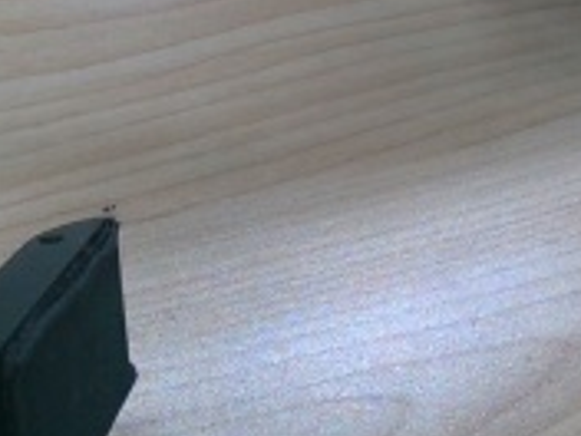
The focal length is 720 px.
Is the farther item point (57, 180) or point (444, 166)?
point (444, 166)

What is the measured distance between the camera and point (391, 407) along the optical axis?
0.135 metres

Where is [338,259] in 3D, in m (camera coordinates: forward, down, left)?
(0.152, 0.009, -0.010)

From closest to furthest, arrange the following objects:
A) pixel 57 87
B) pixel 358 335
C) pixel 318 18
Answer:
1. pixel 358 335
2. pixel 57 87
3. pixel 318 18

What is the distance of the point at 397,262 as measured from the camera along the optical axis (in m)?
0.155

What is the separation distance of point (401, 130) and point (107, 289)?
10.0cm

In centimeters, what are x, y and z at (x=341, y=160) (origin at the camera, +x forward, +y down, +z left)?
(16.8, -1.3, -1.2)

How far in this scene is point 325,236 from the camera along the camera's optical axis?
0.155 meters

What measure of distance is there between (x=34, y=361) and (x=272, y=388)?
0.221 feet

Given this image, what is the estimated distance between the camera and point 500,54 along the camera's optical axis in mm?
198

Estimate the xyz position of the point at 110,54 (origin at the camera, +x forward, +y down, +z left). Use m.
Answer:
(0.174, -0.038, 0.042)

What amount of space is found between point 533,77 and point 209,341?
0.117m

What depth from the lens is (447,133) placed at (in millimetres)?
178

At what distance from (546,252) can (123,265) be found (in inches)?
3.70

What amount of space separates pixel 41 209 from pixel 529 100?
0.125 meters

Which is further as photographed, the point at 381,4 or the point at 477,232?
the point at 381,4

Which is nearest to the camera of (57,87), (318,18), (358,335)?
(358,335)

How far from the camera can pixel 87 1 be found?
0.598 ft

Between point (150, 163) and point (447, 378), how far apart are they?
7.8 cm

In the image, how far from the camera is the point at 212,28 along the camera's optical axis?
185 millimetres

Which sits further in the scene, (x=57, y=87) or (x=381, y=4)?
(x=381, y=4)

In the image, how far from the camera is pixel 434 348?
0.473ft

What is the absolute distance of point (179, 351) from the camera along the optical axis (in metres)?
0.135
